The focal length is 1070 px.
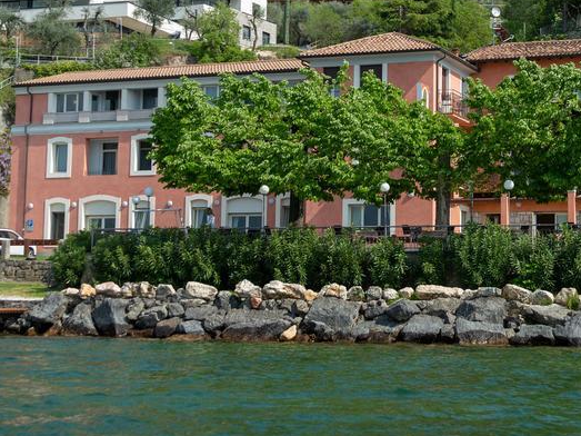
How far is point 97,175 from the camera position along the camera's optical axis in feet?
160

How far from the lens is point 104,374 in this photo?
22382 millimetres

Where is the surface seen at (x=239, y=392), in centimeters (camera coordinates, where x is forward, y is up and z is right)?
(1955, -309, -88)

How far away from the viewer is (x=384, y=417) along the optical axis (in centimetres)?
1651

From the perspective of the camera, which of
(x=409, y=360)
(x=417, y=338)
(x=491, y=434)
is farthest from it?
(x=417, y=338)

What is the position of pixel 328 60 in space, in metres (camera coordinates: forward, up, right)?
(45.33, 6.69, 1.61)

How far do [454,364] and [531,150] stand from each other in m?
12.8

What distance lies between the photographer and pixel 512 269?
108ft

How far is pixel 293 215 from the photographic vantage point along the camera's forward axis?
38876 millimetres

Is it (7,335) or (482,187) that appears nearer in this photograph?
(7,335)

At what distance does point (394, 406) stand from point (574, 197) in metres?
22.7

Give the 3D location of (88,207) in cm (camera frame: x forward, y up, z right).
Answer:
(4881, 51, -889)

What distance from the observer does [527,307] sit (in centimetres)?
2981

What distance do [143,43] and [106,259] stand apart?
109 feet

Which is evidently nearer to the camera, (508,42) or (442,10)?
(508,42)

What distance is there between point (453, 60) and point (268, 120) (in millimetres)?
10362

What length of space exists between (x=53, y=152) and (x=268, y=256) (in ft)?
57.4

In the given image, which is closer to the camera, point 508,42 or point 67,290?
point 67,290

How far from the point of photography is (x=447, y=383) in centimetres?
2047

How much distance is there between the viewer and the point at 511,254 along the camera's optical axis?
3274 cm

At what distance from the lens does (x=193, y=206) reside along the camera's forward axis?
46.6 meters

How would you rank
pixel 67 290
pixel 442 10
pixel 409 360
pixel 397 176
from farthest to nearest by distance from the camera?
pixel 442 10
pixel 397 176
pixel 67 290
pixel 409 360

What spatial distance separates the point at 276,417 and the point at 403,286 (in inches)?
704
